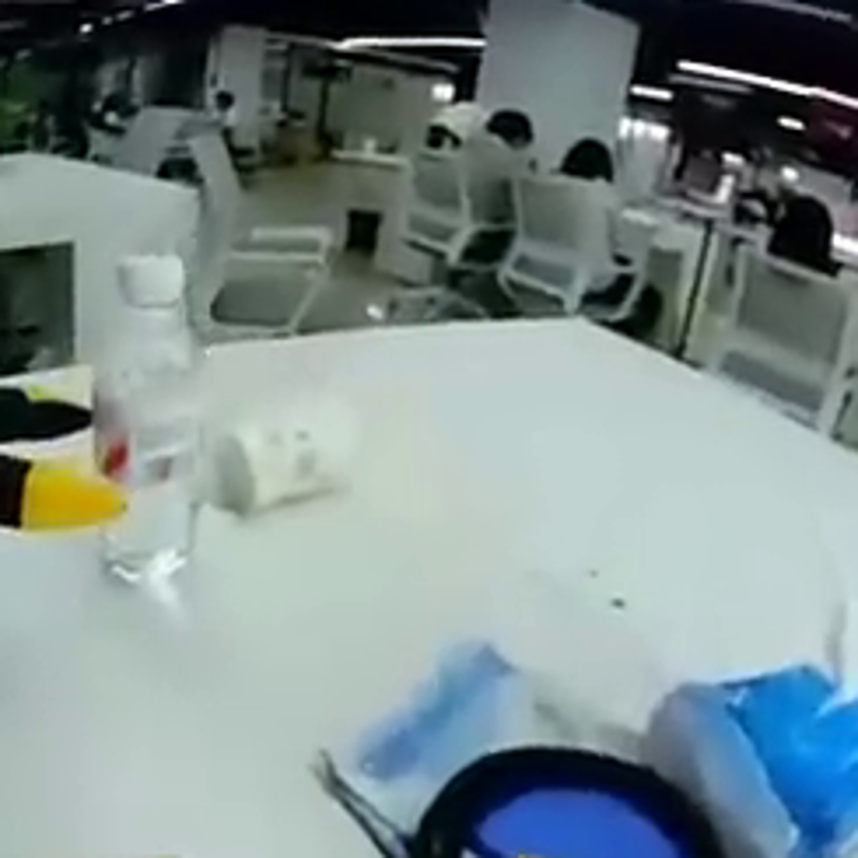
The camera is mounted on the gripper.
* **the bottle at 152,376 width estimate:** 5 centimetres.
